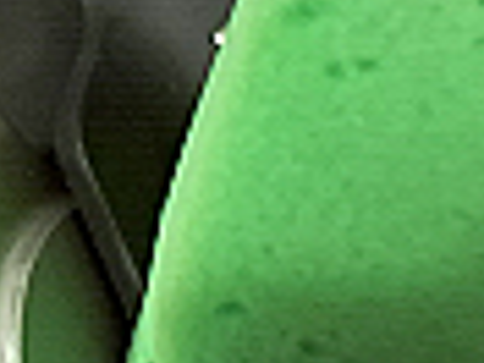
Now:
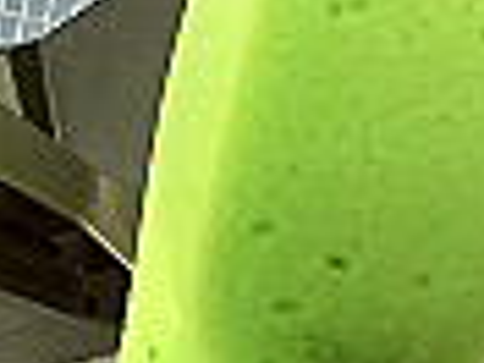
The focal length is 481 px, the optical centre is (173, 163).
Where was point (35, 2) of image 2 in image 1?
out of view
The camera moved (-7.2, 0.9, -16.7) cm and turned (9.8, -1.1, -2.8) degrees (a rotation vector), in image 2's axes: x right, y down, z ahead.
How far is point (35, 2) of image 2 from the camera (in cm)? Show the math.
Match in image 1: out of view, so can't triangulate
Estimated depth ≈ 79.6 cm
